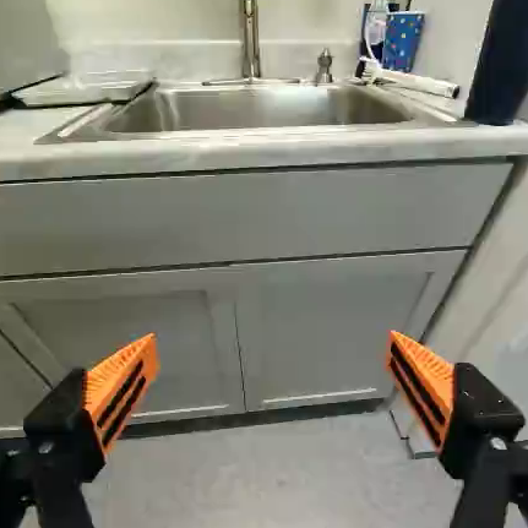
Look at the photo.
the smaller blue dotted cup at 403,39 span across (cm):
8.3
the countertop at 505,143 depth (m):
0.427
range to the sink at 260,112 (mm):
775
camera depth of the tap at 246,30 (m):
0.671
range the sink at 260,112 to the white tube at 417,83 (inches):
14.9
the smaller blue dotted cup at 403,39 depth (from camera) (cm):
68.8
